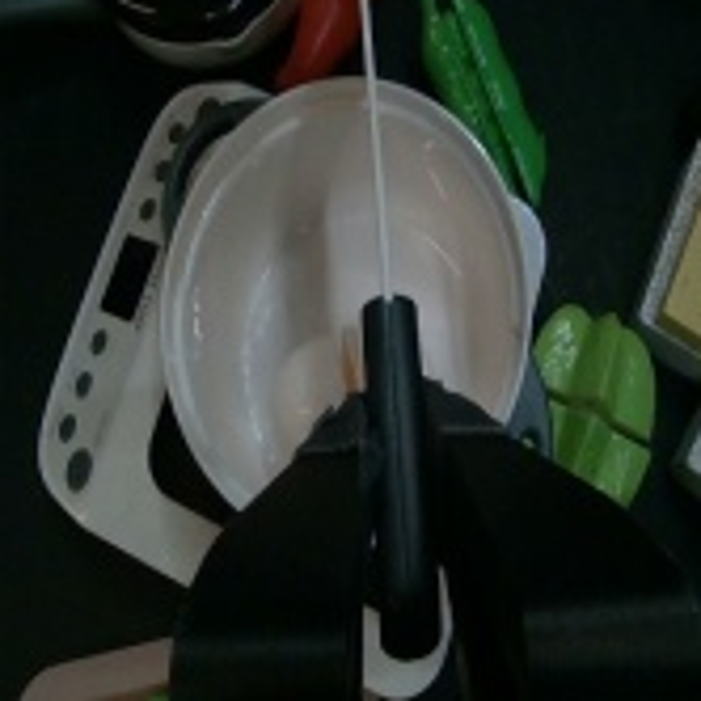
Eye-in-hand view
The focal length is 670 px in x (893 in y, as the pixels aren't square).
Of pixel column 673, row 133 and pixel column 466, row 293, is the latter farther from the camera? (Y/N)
N

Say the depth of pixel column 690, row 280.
254 mm

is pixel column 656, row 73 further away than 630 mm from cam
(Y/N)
N

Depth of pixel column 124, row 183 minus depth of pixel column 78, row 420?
43 mm

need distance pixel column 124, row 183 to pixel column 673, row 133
254 mm

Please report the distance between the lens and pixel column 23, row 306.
303 mm

